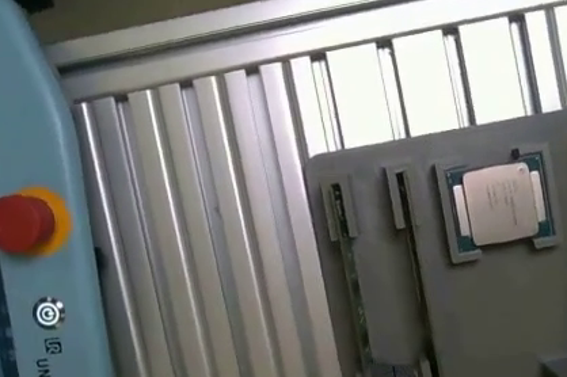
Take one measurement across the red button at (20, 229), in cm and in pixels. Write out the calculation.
Real span ≈ 2.9 cm
Edge pixels: (20, 195), (20, 254)
Span in the image = 254 − 195 = 59 px
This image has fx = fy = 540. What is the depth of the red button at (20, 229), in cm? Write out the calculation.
Distance = focal length × real span / span in the image = 540 × 2.9 / 59 = 26.5 cm
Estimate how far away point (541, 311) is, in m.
0.313
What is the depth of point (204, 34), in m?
0.314
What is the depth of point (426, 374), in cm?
29.7
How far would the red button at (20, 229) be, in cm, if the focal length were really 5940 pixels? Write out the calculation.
Distance = focal length × real span / span in the image = 5940 × 2.9 / 59 = 292.0 cm
